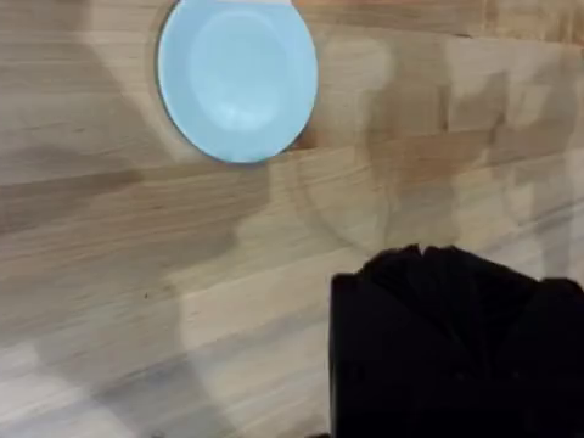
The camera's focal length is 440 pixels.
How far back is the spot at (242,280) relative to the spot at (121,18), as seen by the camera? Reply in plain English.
The depth gap between the spot at (121,18) and the farther spot at (242,280) is 88 mm.

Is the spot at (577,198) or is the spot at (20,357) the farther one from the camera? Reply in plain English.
Of the spot at (577,198) and the spot at (20,357), the more remote from the camera is the spot at (577,198).

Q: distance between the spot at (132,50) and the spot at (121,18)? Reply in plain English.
The distance from the spot at (132,50) to the spot at (121,18) is 17 mm.

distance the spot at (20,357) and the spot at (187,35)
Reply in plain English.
The real-world distance between the spot at (20,357) and the spot at (187,35) is approximately 212 mm.

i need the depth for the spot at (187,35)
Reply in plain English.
The spot at (187,35) has a depth from the camera of 268 mm.

